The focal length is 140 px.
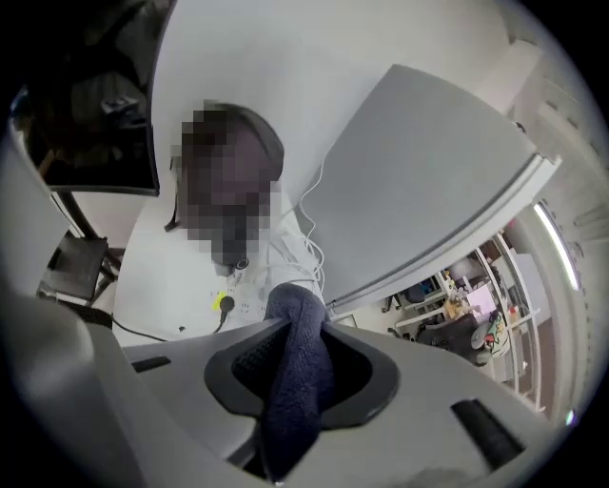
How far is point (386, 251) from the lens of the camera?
393mm

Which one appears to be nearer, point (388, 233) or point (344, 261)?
point (388, 233)

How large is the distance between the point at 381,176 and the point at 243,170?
37.7 cm

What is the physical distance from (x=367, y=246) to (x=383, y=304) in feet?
5.78

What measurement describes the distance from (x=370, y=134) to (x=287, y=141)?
286mm

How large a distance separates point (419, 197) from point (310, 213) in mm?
438

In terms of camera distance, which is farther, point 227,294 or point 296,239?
point 296,239

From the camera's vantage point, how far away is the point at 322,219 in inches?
23.44

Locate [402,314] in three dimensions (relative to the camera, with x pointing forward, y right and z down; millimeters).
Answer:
(1808, 1465, 1033)

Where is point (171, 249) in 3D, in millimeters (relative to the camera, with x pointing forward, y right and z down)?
(321, -381, 10)

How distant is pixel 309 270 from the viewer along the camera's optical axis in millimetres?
473

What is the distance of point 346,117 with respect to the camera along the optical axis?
16.43 inches

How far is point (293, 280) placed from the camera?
0.42 metres

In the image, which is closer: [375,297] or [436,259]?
[436,259]

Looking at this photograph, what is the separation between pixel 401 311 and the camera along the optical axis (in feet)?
6.01

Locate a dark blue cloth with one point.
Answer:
(296,380)

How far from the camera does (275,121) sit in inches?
15.00

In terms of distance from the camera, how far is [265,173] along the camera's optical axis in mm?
291
